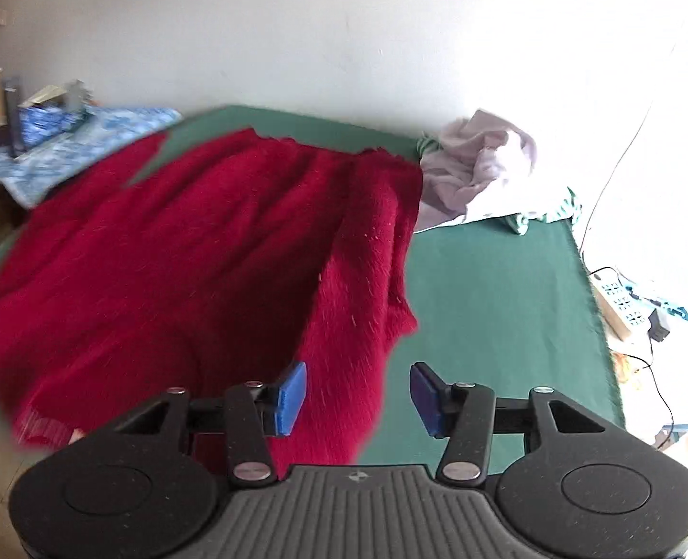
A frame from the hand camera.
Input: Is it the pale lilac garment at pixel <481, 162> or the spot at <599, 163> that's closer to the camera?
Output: the pale lilac garment at pixel <481, 162>
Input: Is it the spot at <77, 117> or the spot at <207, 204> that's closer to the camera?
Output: the spot at <207, 204>
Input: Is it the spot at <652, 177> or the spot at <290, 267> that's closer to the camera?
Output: the spot at <290, 267>
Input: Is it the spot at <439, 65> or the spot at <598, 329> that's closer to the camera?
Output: the spot at <598, 329>
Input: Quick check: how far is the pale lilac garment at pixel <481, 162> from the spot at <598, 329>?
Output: about 27.1 centimetres
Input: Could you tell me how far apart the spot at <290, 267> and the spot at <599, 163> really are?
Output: about 74.5 centimetres
